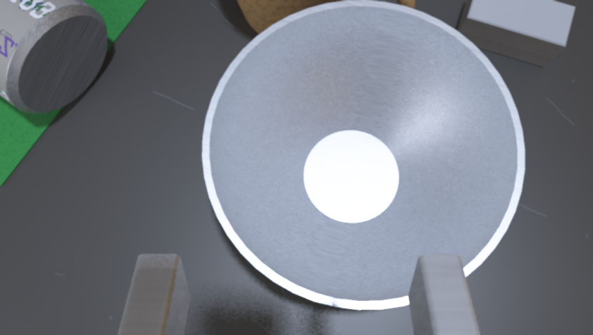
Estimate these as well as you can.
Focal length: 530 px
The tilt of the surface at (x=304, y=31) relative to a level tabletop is 71°.
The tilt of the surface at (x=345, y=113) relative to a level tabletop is 43°.
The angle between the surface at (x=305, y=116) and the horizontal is 46°.
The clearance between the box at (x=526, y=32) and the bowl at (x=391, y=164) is 1.9 inches.
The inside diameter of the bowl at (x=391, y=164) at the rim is 6.0 inches.
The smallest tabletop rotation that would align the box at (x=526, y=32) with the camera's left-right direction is 19°.
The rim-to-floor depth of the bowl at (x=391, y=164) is 2.8 inches.
